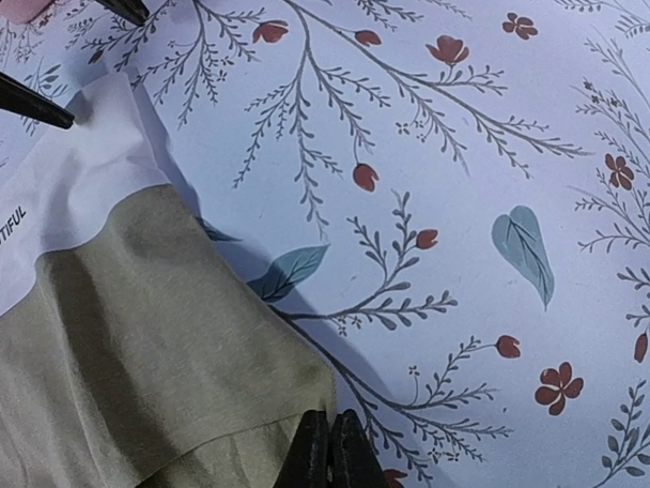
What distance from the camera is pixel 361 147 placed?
0.117 m

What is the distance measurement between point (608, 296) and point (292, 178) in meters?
0.114

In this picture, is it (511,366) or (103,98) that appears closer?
(511,366)

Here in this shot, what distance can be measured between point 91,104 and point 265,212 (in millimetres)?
107

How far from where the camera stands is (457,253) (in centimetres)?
10.5

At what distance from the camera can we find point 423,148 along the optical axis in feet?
0.375

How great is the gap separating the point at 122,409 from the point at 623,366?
169 mm

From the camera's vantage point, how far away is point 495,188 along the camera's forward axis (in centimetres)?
10.8

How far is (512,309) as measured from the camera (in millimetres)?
99

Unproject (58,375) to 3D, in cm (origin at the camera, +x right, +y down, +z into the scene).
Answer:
(-10.5, 5.2, 11.1)

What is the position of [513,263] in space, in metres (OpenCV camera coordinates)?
(0.058, 0.006, 0.102)

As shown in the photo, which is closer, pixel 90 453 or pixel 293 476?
pixel 293 476

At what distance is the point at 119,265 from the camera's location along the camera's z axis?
0.116 metres

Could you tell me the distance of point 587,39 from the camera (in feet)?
0.382

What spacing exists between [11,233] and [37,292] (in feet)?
0.133

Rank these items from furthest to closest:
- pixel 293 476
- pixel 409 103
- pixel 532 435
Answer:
pixel 409 103 > pixel 532 435 > pixel 293 476

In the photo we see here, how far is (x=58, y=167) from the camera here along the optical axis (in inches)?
5.24

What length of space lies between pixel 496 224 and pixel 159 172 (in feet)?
0.388

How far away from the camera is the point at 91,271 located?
0.389 ft

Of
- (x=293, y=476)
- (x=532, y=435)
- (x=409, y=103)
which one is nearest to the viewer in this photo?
(x=293, y=476)

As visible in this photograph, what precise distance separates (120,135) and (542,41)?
183 millimetres

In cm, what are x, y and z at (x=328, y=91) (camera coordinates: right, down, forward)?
(0.1, -5.5, 12.4)

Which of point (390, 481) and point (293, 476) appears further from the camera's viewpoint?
point (390, 481)
